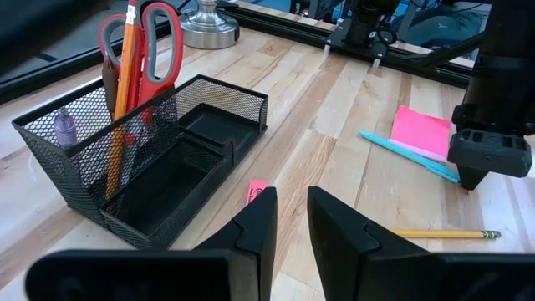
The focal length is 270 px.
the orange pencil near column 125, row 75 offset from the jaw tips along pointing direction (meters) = 0.13
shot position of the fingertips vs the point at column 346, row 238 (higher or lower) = higher
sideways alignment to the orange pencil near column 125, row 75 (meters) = left by 0.13
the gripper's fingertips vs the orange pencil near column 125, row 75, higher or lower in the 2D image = lower
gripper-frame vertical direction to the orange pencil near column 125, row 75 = up
